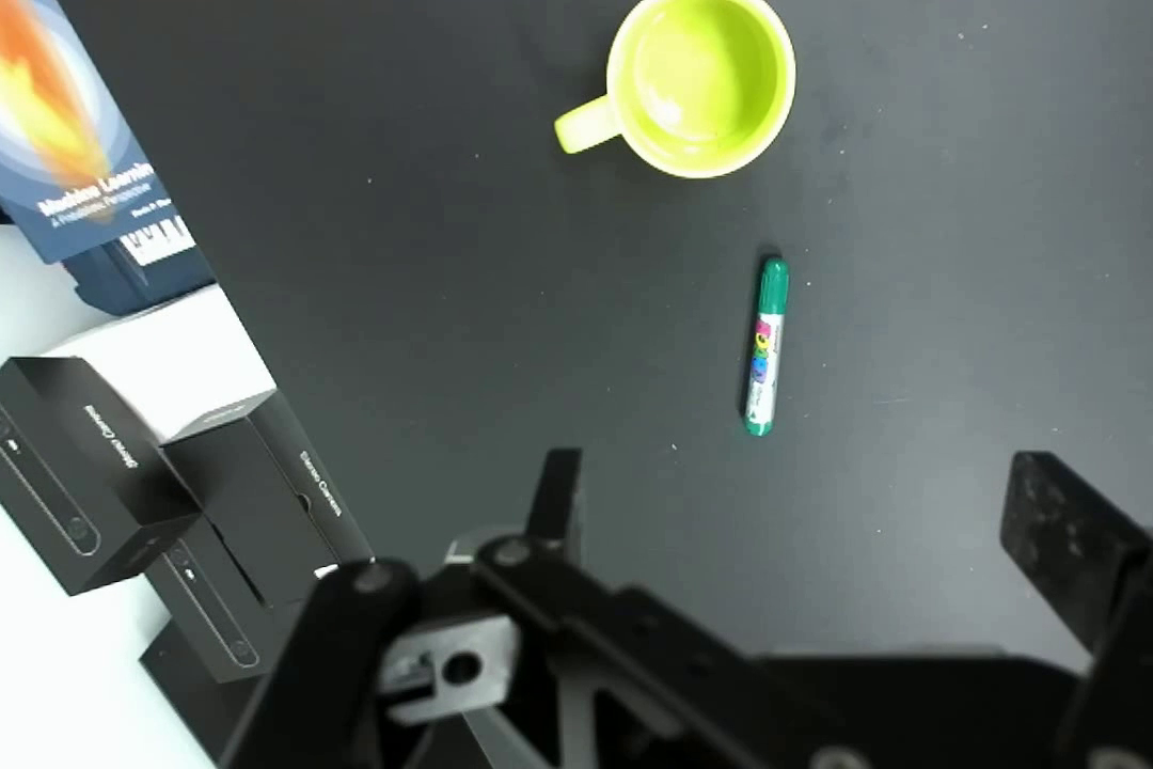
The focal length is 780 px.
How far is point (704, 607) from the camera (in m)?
0.617
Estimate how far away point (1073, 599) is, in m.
0.135
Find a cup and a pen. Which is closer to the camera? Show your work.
Cup: pixel (694, 103), depth ≈ 44.7 cm
Pen: pixel (760, 404), depth ≈ 51.5 cm
Compare the depths: 44.7 < 51.5
Answer: cup
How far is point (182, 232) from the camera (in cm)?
79.5
